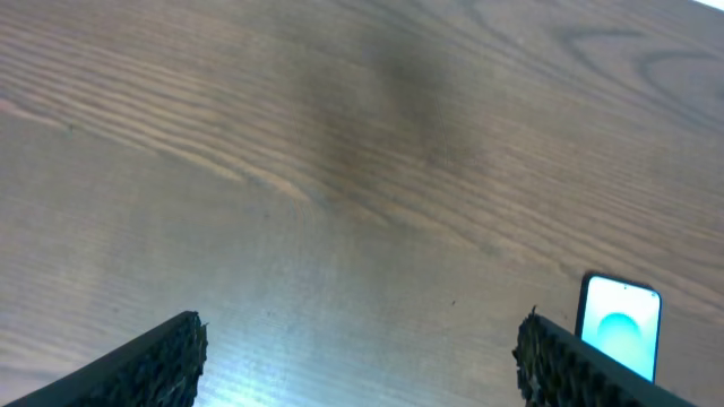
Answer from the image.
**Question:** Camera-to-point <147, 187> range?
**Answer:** The camera is 31.7 centimeters from point <147, 187>.

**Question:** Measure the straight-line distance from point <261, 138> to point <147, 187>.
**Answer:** About 10.6 centimeters, straight-line.

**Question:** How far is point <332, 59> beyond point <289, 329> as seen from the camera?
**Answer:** 4.9 centimeters.

